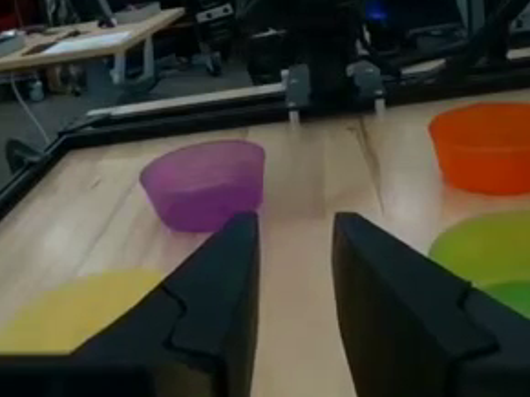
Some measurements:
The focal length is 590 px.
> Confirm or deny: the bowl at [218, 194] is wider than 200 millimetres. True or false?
false
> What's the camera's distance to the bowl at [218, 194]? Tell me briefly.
The depth is 520 millimetres.
